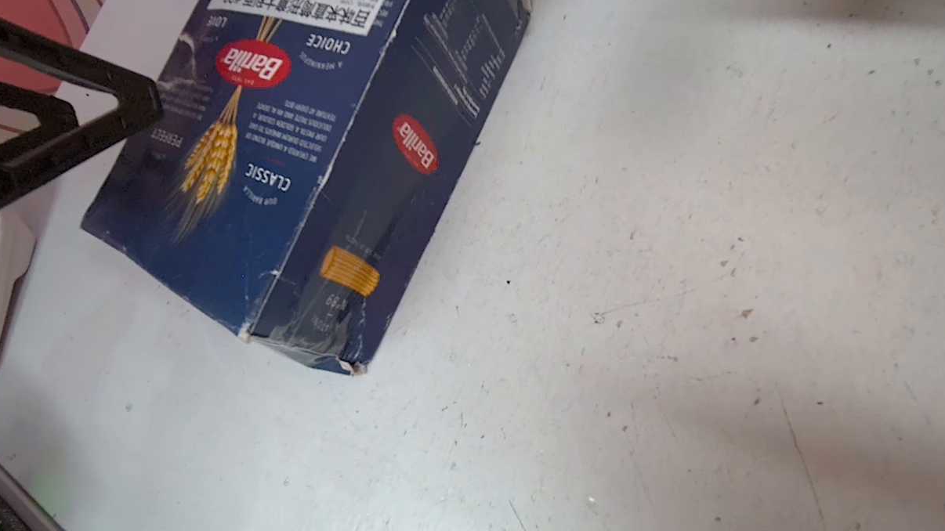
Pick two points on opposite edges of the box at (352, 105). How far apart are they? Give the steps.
Actual size ~ 15.3 cm
Opposite edges: (189, 19), (464, 165)
Size in pixels = sqrt((464 - 189)**2 + (165 - 19)**2) = 311 px
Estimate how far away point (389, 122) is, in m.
0.218
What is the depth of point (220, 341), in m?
0.298
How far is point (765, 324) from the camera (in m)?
0.194
